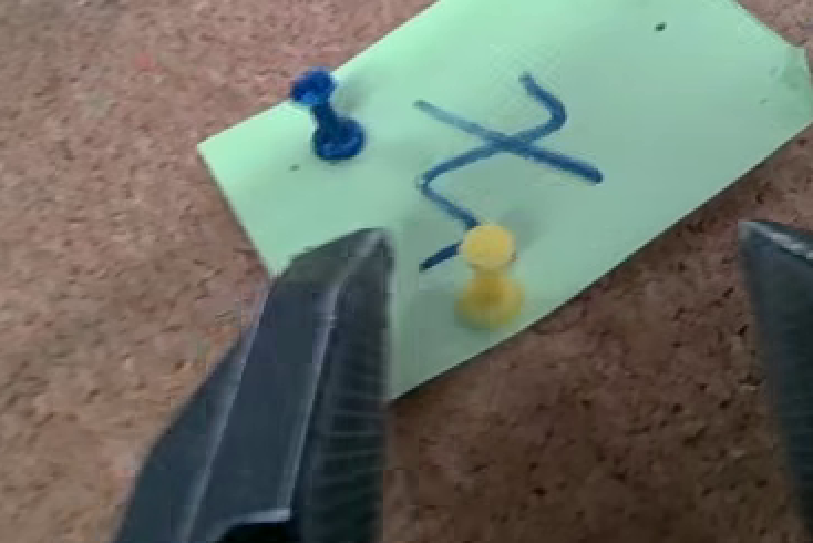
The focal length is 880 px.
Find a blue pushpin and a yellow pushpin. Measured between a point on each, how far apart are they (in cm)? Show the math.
Blue pushpin: pixel (340, 138), depth ≈ 12.3 cm
Yellow pushpin: pixel (492, 300), depth ≈ 10.9 cm
Gap across the image ≈ 3.0 cm
Depth gap = 12.3 - 10.9 = 1.4 cm
Total distance = sqrt(gap across the image^2 + depth gap^2) = sqrt(3.0^2 + 1.4^2) = 3.3 cm
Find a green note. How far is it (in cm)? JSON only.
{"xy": [678, 89], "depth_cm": 12.4}
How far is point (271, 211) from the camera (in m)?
0.120
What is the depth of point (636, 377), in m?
0.105
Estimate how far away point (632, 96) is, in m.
0.125
